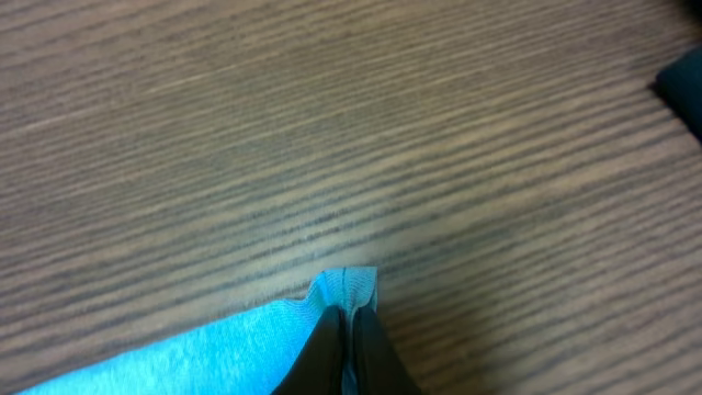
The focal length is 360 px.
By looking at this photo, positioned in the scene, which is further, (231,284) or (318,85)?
(318,85)

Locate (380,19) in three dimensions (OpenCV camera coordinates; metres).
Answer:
(0.012, -0.068, 0.137)

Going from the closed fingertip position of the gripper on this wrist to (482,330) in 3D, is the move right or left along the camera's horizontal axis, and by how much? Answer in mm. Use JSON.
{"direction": "right", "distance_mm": 37}

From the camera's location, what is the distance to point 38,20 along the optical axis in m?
0.142

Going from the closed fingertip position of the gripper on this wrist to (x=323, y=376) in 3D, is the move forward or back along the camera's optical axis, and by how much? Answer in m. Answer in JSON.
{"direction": "back", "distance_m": 0.036}

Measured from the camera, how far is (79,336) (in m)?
0.100

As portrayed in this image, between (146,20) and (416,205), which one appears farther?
(146,20)

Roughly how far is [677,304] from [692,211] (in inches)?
1.19

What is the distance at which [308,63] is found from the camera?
0.130m

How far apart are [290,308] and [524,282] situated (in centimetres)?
6.7

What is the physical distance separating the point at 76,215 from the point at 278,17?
10.0 centimetres

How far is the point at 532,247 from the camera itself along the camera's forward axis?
10.5cm

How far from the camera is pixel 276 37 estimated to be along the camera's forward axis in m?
0.135

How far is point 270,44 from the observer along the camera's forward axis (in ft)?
0.440

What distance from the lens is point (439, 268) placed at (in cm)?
10.4

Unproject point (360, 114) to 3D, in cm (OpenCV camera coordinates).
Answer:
(0.4, -2.8, 12.2)

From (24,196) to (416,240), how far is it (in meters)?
0.127

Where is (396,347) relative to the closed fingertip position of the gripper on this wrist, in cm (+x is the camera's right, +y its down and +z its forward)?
(1.3, 0.6, 0.2)

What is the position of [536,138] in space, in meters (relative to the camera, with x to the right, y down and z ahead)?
(0.063, -0.019, 0.117)

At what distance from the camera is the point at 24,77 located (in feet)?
0.433

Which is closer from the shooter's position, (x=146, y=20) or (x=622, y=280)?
(x=622, y=280)

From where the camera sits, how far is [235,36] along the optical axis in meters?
0.136

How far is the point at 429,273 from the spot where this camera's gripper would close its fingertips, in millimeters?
28
